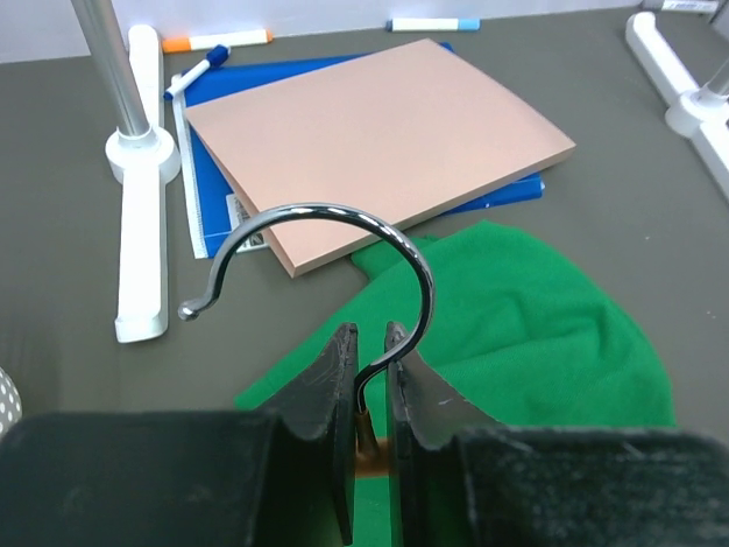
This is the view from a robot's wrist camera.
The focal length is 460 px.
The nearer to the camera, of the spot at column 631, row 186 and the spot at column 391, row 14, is the spot at column 631, row 186.
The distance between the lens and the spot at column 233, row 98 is 457 mm.
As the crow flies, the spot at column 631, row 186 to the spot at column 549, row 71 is 192 mm.
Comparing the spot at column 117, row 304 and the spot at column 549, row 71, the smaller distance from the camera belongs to the spot at column 117, row 304.
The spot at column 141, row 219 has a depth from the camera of 363 mm.
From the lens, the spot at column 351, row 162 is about 397 mm away.
